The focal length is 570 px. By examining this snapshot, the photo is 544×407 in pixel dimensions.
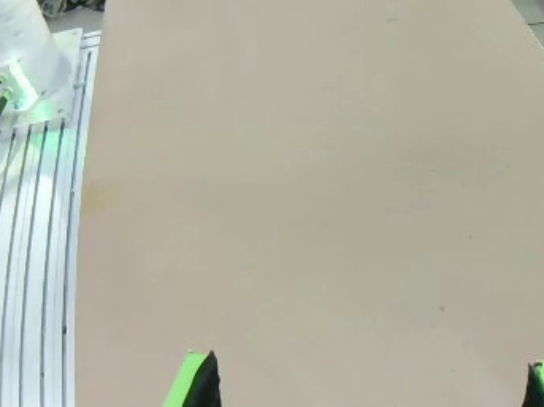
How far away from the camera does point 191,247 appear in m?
0.564

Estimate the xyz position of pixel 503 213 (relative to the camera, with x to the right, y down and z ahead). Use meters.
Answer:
(0.237, 0.010, 0.550)

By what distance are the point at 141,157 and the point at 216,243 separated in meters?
0.152

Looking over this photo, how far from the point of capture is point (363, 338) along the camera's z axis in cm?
49.1

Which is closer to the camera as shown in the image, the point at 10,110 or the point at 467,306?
the point at 467,306

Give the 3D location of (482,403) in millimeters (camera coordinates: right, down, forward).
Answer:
(177, 172, 442)

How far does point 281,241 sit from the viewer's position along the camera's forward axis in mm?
558

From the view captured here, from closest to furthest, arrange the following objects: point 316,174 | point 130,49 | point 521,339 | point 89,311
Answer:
point 521,339
point 89,311
point 316,174
point 130,49

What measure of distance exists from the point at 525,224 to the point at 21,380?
0.615 metres

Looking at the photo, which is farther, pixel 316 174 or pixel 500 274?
pixel 316 174

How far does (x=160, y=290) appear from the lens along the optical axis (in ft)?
1.768

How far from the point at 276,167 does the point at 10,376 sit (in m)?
0.425

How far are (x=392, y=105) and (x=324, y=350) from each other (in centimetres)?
31.0

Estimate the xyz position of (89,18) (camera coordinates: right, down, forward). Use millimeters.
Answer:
(-803, -791, 2293)

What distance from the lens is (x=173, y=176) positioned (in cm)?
61.9

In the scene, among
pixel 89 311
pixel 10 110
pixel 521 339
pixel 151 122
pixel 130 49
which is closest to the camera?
pixel 521 339

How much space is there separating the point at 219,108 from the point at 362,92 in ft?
0.564

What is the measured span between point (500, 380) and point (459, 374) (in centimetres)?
3.8

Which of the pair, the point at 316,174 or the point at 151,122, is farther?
the point at 151,122

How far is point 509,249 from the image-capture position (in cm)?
52.4

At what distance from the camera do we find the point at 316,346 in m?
0.491

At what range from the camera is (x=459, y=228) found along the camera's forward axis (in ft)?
1.785

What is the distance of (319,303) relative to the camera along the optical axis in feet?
1.690
